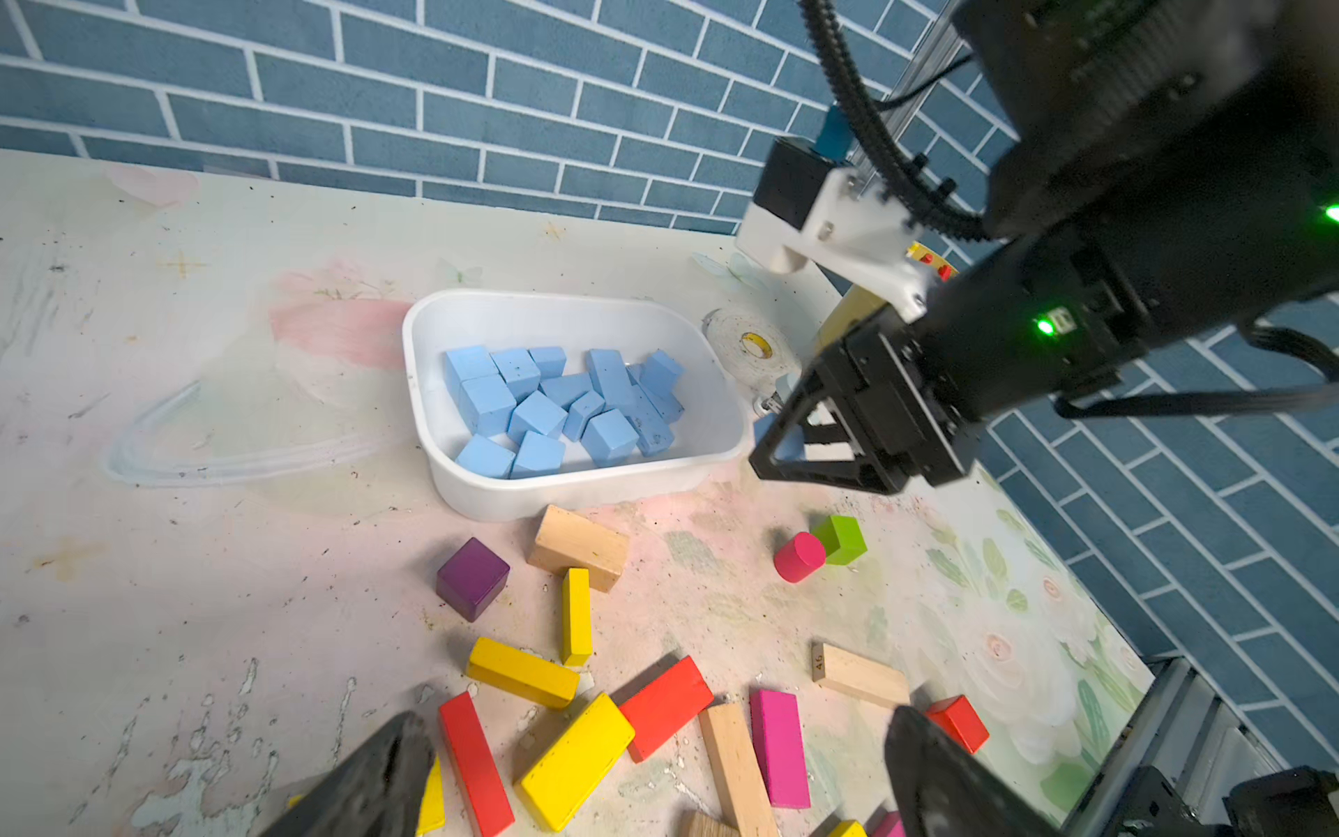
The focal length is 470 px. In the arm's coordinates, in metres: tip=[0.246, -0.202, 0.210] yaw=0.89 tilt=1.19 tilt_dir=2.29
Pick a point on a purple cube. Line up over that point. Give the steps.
Purple cube: at (471, 577)
Going straight down, the gripper lands at: (513, 797)
Gap right in the image ≈ -0.041 m
Gap up in the image ≈ 0.095 m
Image right, in the arm's axes = (cos(yaw), sin(yaw)) = (cos(0.89), sin(0.89)) = (0.629, 0.777)
Image up, in the arm's axes = (-sin(yaw), cos(yaw)) = (-0.777, 0.629)
Move = gap right · image right + gap up · image up = -0.041 · (0.629, 0.777) + 0.095 · (-0.777, 0.629) = (-0.100, 0.028) m
New position = tip + move = (0.246, -0.202) + (-0.100, 0.028) = (0.146, -0.174) m
Length of the move = √((-0.100)² + 0.028²) = 0.104 m
Lined up to begin with (within 0.02 m)? 0.104 ≥ 0.02, so no
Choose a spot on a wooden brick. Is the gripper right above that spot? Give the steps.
Wooden brick: at (574, 542)
Going straight down, the gripper lands at: (513, 797)
Gap right in the image ≈ 0.015 m
Gap up in the image ≈ 0.128 m
Image right, in the arm's axes = (cos(yaw), sin(yaw)) = (cos(0.89), sin(0.89)) = (0.629, 0.777)
Image up, in the arm's axes = (-sin(yaw), cos(yaw)) = (-0.777, 0.629)
Move = gap right · image right + gap up · image up = 0.015 · (0.629, 0.777) + 0.128 · (-0.777, 0.629) = (-0.090, 0.092) m
New position = tip + move = (0.246, -0.202) + (-0.090, 0.092) = (0.156, -0.110) m
Length of the move = √((-0.090)² + 0.092²) = 0.129 m
Lined up (within 0.02 m)? 0.129 ≥ 0.02, so no
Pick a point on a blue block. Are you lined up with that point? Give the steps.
Blue block: at (485, 457)
Going straight down, the gripper lands at: (513, 797)
Gap right in the image ≈ -0.051 m
Gap up in the image ≈ 0.172 m
Image right, in the arm's axes = (cos(yaw), sin(yaw)) = (cos(0.89), sin(0.89)) = (0.629, 0.777)
Image up, in the arm's axes = (-sin(yaw), cos(yaw)) = (-0.777, 0.629)
Move = gap right · image right + gap up · image up = -0.051 · (0.629, 0.777) + 0.172 · (-0.777, 0.629) = (-0.166, 0.069) m
New position = tip + move = (0.246, -0.202) + (-0.166, 0.069) = (0.080, -0.133) m
Length of the move = √((-0.166)² + 0.069²) = 0.180 m
Lined up (within 0.02 m)? 0.180 ≥ 0.02, so no
